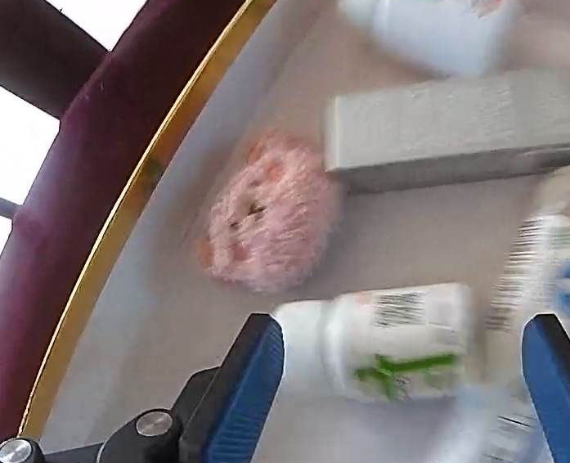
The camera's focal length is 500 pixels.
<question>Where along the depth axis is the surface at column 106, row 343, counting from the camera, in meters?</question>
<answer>Approximately 0.179 meters.</answer>
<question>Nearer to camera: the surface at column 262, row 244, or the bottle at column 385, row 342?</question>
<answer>The bottle at column 385, row 342.</answer>
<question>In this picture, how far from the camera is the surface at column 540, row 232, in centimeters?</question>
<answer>Approximately 13.4 centimeters.</answer>
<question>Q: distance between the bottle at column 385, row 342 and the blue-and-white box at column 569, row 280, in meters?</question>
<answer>Approximately 0.054 meters.</answer>
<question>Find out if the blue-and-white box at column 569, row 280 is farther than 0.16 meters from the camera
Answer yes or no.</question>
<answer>No.</answer>
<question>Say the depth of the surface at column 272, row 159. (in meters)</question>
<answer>Approximately 0.157 meters.</answer>
